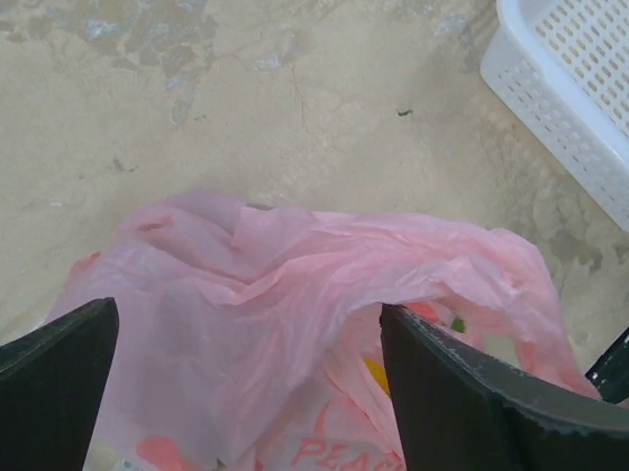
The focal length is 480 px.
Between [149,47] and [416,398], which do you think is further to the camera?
[149,47]

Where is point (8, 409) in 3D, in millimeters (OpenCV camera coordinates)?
(-55, 32, 82)

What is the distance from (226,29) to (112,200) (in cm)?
16.0

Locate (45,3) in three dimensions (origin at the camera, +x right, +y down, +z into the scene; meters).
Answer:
(-0.205, -0.177, 0.347)

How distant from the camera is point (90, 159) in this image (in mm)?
345

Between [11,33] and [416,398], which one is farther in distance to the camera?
[11,33]

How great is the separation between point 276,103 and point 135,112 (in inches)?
4.27

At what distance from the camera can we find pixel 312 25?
38.7 cm

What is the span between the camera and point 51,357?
0.098m

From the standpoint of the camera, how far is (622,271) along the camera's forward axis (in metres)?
0.422

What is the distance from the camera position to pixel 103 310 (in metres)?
0.130

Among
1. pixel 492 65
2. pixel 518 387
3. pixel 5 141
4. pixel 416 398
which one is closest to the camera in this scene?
pixel 518 387

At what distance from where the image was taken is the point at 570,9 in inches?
16.75

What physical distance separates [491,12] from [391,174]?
0.168 metres

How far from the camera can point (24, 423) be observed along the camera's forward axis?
0.088 m

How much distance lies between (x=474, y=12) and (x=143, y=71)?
0.278 metres

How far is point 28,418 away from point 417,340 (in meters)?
0.085

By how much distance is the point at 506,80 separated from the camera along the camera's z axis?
0.375 m

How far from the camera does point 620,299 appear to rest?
0.419m

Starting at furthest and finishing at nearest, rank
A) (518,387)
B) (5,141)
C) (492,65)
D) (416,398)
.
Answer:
(492,65)
(5,141)
(416,398)
(518,387)

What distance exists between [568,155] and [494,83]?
79mm

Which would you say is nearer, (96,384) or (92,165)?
(96,384)

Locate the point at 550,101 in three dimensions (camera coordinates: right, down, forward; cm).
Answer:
(16.1, -9.2, 34.3)
